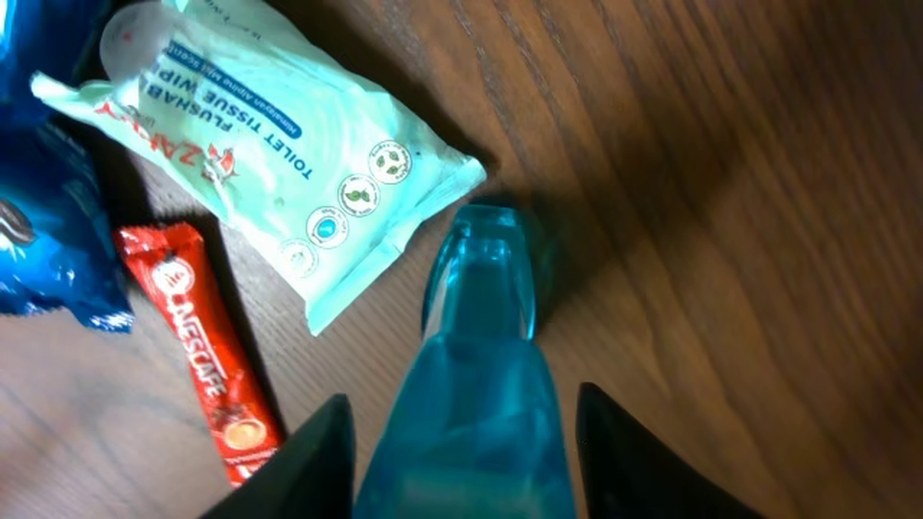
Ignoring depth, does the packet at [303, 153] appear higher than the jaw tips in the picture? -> Yes
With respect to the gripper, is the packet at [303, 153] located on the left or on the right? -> Left
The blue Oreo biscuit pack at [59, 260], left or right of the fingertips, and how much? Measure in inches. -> 5.7 in left
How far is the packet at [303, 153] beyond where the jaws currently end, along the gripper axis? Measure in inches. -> 3.3 in
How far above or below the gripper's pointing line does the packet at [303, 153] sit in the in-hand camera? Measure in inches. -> 1.5 in up
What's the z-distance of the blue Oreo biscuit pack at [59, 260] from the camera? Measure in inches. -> 6.7 in
